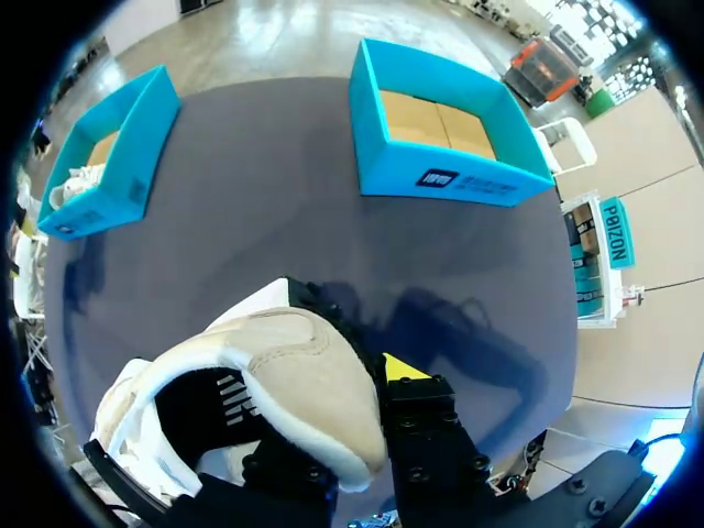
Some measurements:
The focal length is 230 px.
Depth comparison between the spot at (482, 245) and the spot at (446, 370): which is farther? spot at (482, 245)
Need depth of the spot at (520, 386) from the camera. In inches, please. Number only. 15.8
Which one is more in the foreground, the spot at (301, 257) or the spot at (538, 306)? spot at (301, 257)
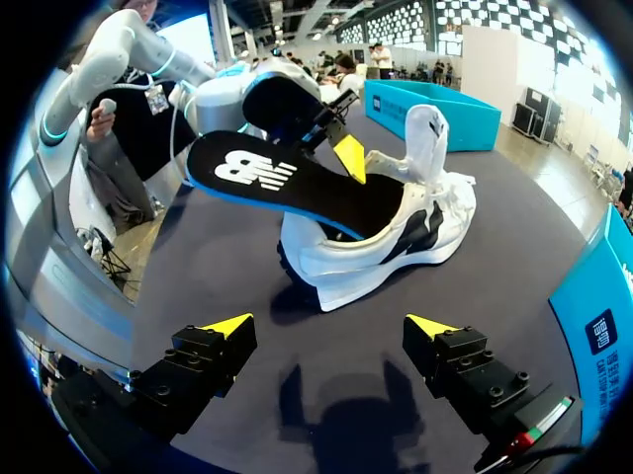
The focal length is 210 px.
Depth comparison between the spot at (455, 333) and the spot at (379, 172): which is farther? spot at (379, 172)
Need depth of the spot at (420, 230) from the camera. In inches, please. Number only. 8.0
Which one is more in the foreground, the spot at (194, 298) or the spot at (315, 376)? spot at (315, 376)
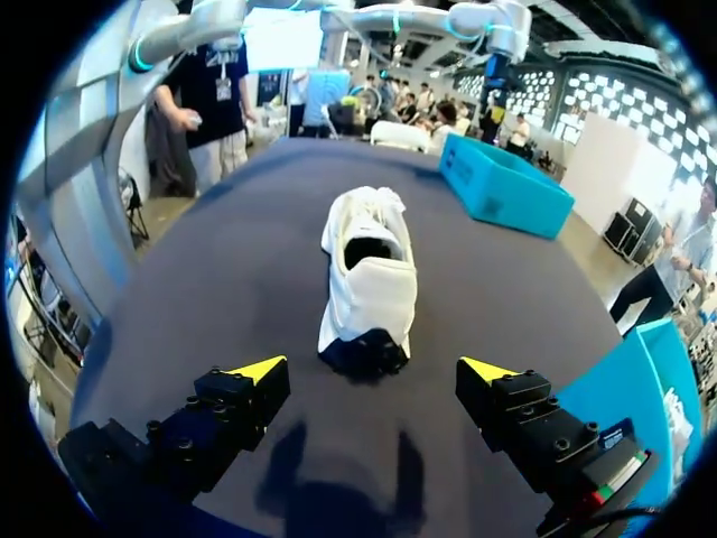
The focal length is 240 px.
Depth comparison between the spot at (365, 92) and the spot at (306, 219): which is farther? spot at (365, 92)
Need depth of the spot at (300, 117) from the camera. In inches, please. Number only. 103.0
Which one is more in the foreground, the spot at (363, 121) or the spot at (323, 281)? spot at (323, 281)
